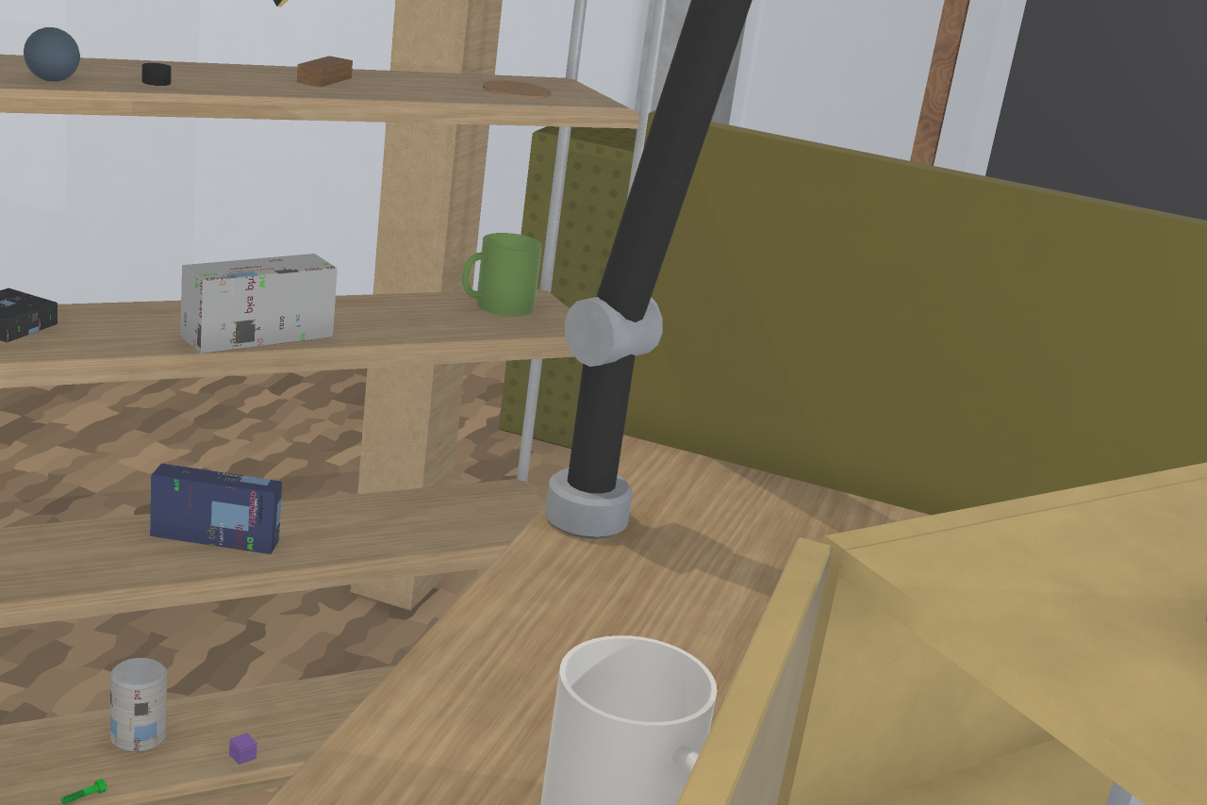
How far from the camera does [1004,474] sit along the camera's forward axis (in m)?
1.269

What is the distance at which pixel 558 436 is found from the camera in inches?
125.73

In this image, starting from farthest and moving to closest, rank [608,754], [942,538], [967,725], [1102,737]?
[608,754] > [967,725] > [942,538] > [1102,737]

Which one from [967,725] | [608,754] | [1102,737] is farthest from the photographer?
[608,754]

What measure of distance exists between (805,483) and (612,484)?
0.758 feet

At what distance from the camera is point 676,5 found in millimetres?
3490

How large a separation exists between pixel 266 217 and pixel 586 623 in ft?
8.164

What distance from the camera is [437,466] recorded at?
244.5 cm

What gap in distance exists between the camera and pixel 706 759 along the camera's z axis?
0.445m

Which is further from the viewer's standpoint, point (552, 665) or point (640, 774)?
point (552, 665)

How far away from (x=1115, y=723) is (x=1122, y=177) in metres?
2.227

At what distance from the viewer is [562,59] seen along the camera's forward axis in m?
3.529

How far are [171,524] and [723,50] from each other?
1221mm

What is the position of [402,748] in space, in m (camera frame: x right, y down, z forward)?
(-0.122, 0.210, 0.894)

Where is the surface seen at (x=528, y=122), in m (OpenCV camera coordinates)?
(-0.091, -0.342, 1.800)

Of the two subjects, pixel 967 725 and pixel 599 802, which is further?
pixel 599 802

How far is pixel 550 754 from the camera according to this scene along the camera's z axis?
807 mm

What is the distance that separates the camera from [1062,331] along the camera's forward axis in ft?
3.981

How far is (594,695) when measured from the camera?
2.768 ft

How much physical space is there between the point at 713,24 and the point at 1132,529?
499mm

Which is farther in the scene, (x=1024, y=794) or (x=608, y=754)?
(x=608, y=754)

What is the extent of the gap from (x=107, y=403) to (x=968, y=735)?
2.703 metres

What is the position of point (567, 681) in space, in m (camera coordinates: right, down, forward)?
(-0.020, 0.154, 0.816)
